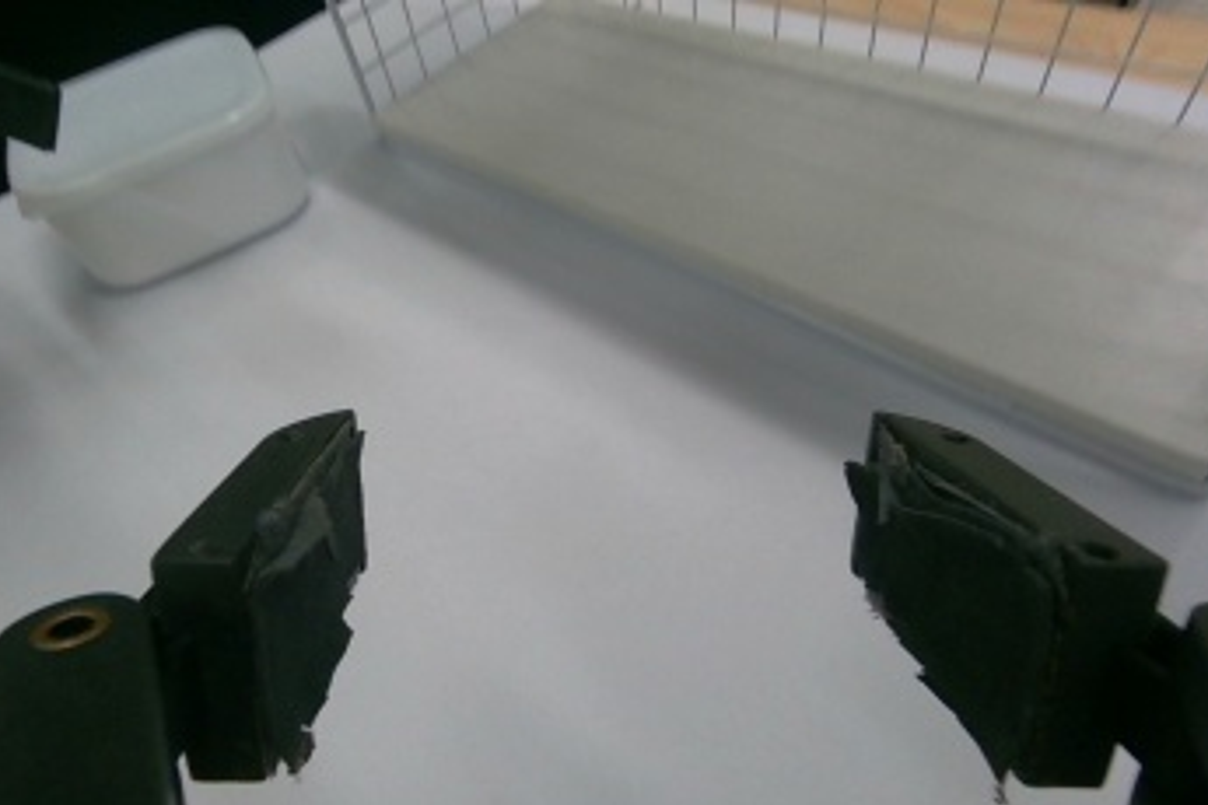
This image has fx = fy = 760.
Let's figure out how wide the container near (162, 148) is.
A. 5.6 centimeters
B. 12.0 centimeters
B
